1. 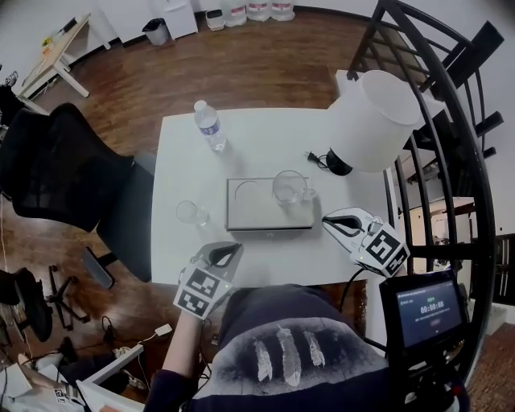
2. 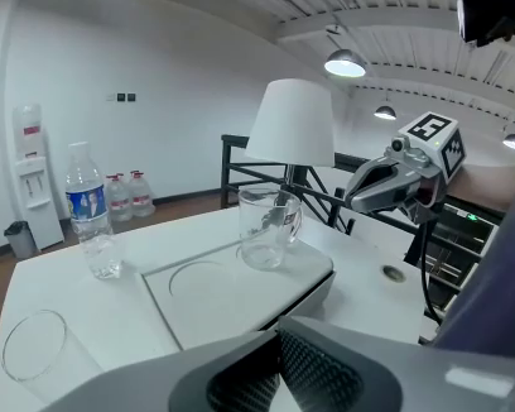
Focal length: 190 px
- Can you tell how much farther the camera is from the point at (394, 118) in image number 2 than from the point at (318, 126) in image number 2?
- Something like 2.71 meters.
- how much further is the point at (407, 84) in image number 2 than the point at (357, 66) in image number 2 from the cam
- It's 1.14 meters deeper.
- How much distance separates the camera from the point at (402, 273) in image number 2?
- It's roughly 0.37 meters from the lens.
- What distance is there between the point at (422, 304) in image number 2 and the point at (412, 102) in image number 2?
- Just about 4.74 meters.
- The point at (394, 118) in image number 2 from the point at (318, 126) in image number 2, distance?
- I get 4.02 meters.
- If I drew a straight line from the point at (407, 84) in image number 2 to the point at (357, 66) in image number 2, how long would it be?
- 2.33 meters or so.
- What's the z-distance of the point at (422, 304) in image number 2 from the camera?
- 0.27 meters.
